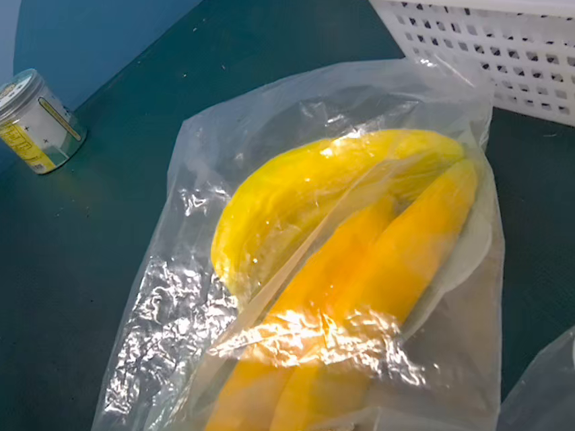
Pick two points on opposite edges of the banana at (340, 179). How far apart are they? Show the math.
Physical size ≈ 13.5 cm
Edges: (211, 258), (424, 129)
Size in pixels = √((424 - 211)² + (258 - 129)²) = 249 px
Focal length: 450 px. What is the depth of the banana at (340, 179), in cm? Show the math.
Distance = focal length · physical size / size in pixels = 450 · 13.5 / 249 = 24.4 cm
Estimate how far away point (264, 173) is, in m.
0.261
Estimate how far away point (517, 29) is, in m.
0.230
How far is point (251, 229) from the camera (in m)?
0.249
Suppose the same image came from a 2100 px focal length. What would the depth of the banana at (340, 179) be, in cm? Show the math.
Distance = focal length · physical size / size in pixels = 2100 · 13.5 / 249 = 113.9 cm
